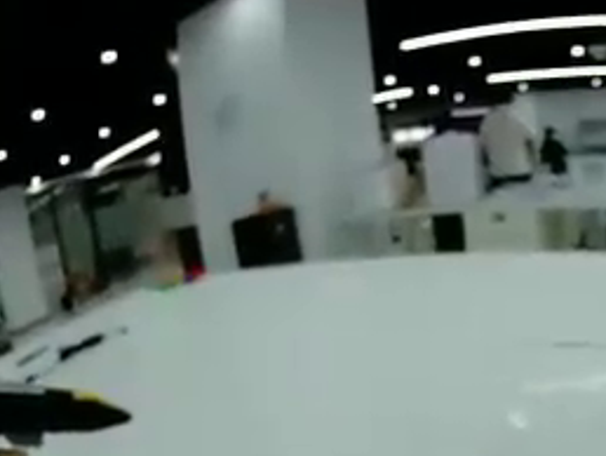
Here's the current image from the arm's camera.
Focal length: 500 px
From the camera, how far is the point at <597, 62>? Answer in centimetres.
Answer: 454 cm.
What's the depth to the point at <496, 170>? Answer in centimetres.
Answer: 368 cm.
Which has more distance from the camera: the point at <510, 130> or the point at <78, 231>?
Answer: The point at <78, 231>.
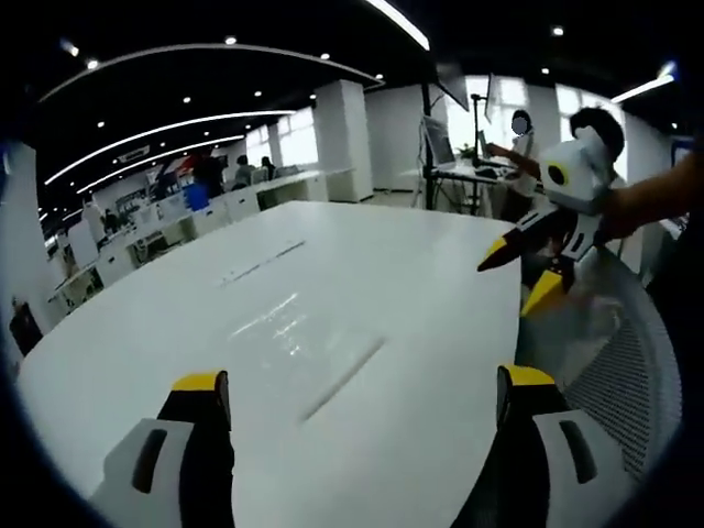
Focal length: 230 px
From the camera, how far is the point at <384, 183>? Answer in centimetres.
Answer: 510 cm.
What's the depth to the point at <261, 97>? Answer in centimetres.
Answer: 389 cm.
Which has more distance from the camera: the point at <361, 166> or the point at <242, 145>?
Answer: The point at <242, 145>.
